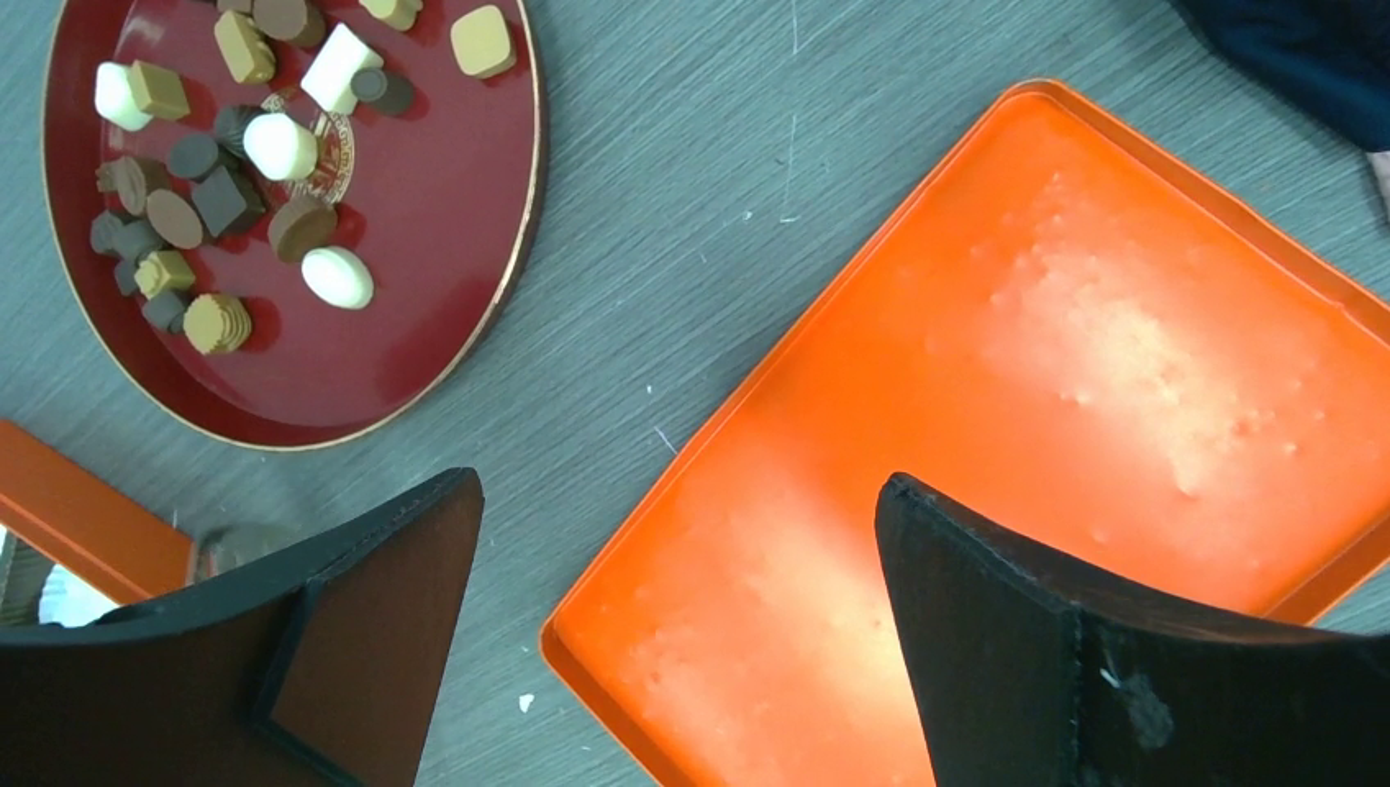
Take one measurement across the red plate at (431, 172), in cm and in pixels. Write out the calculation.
Physical size ≈ 20.1 cm
Edges: (294, 48), (294, 448)
Size in pixels = 448 − 48 = 400 px
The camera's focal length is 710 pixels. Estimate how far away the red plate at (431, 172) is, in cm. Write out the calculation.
Depth = focal length × physical size / size in pixels = 710 × 20.1 / 400 = 35.7 cm
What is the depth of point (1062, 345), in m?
0.272
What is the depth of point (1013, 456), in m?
0.280
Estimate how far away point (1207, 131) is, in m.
0.253
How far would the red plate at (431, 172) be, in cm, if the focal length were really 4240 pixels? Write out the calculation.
Depth = focal length × physical size / size in pixels = 4240 × 20.1 / 400 = 213.1 cm
